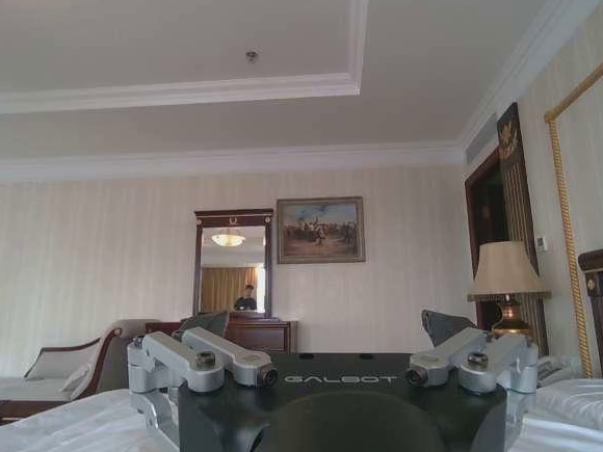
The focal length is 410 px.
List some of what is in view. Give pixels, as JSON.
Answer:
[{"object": "mirror", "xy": [233, 274]}]

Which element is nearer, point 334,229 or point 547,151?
point 547,151

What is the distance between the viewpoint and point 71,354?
3549mm

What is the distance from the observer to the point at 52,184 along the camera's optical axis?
13.233ft

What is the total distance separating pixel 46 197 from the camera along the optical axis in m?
4.009

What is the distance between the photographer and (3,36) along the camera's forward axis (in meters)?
2.462

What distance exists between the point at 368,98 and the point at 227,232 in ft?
5.612

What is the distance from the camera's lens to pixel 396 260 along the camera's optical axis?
11.766 ft

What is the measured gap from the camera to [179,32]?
95.94 inches

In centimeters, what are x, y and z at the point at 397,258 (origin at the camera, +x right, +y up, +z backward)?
(85.0, -28.5, -359.0)

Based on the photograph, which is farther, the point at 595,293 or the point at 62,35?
the point at 62,35

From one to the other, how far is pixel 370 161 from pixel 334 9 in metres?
1.717

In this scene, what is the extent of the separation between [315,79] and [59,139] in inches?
93.50

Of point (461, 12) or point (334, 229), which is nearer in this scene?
point (461, 12)

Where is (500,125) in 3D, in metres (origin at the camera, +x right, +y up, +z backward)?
(1.360, 0.689, -2.748)

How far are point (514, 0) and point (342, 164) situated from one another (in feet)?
6.534

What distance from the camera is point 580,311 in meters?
1.916

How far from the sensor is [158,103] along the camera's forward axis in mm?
3022
